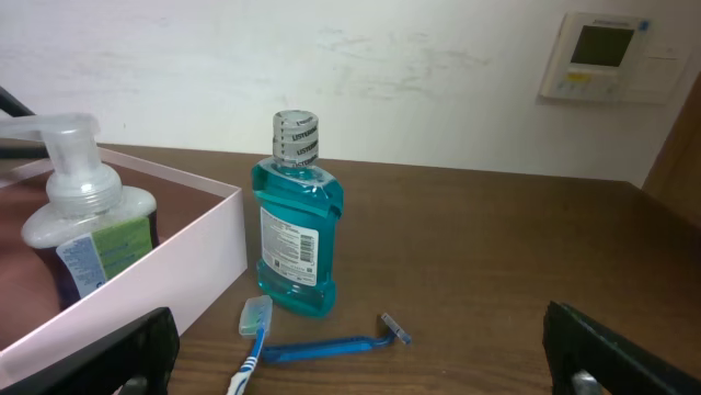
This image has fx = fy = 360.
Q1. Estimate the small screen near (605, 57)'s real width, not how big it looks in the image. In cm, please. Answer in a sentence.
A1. For the small screen near (605, 57), the width is 6 cm.

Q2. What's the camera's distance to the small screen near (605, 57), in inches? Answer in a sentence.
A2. From where the picture was taken, the small screen near (605, 57) is about 22 in away.

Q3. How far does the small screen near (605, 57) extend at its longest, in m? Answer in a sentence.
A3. The physical length of the small screen near (605, 57) comes to roughly 0.08 m.

